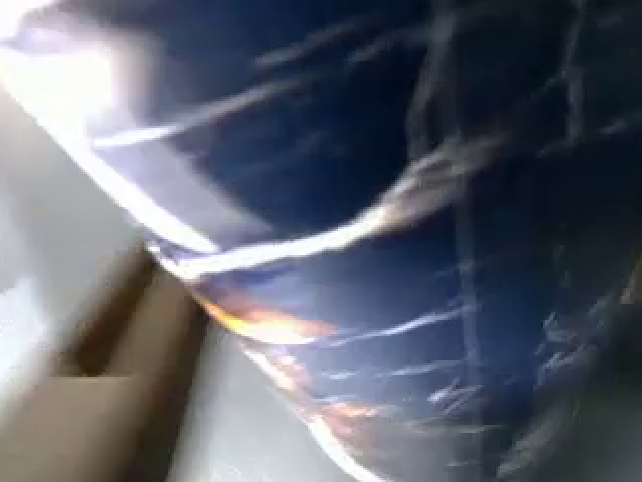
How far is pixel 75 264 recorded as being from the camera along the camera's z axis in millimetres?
198

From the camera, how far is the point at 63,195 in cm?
20.9

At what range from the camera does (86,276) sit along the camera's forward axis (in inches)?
7.69

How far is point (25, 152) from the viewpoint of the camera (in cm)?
21.9

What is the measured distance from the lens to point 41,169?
8.43 inches

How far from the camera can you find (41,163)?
8.48 inches

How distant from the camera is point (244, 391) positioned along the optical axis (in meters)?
0.175

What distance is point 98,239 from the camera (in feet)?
0.657
